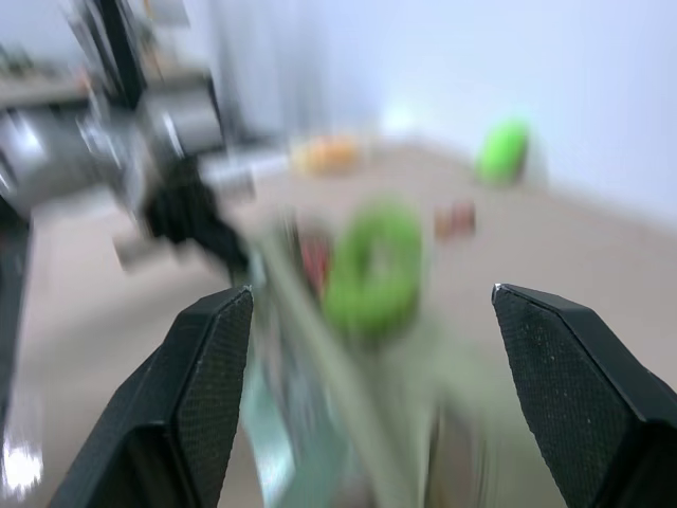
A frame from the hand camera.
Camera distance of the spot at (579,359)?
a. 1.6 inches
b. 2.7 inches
b
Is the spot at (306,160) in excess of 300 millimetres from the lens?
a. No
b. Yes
b
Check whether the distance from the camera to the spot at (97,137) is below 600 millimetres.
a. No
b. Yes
b
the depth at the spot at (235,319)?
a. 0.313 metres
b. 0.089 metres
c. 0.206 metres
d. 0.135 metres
b
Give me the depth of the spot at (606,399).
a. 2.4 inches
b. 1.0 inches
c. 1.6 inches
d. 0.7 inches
a
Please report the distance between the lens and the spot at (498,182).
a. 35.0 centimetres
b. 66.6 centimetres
b
